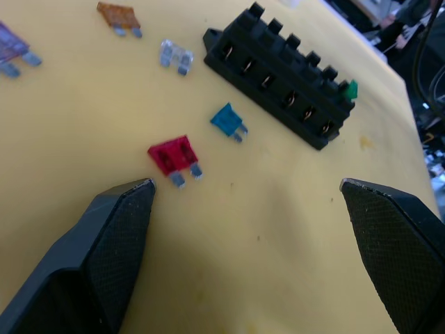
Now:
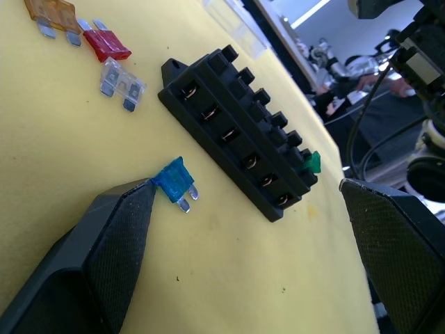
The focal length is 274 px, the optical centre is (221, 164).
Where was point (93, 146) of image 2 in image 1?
[164, 103]
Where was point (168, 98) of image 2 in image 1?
[212, 60]
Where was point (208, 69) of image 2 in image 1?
[239, 28]
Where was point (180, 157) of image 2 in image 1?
[228, 103]
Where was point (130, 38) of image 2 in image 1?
[175, 20]
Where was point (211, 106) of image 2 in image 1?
[247, 59]
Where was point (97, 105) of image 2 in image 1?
[162, 75]
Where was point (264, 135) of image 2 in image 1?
[297, 74]
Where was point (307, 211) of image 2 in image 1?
[359, 142]
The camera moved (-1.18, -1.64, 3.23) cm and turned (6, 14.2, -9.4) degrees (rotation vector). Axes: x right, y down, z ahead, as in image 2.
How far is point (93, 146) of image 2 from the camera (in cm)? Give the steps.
Same point in image 1: (164, 103)
Lens distortion: small
Without the rotation = (164, 103) rotated by (-6, -14.2, 9.4) degrees = (99, 114)
Parallax in y = 114 − 146 = -32 px
Pixels from centre = 114 − 164 = -50 px
Depth = (focal length × move down − pixels from centre × move ahead) ÷ parallax = (274 × (-1.64) − (-50) × 3.23) ÷ (-32) = (-449.36 − (-161.5)) ÷ (-32) = -287.86 ÷ (-32) = 9.0 cm
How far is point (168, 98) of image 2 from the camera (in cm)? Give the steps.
Same point in image 1: (212, 60)
Lens distortion: small
Without the rotation = (212, 60) rotated by (-6, -14.2, 9.4) degrees = (159, 83)
Parallax in y = 83 − 98 = -15 px
Pixels from centre = 83 − 164 = -81 px
Depth = (focal length × move down − pixels from centre × move ahead) ÷ parallax = (274 × (-1.64) − (-81) × 3.23) ÷ (-15) = (-449.36 − (-261.63)) ÷ (-15) = -187.73 ÷ (-15) = 12.5 cm
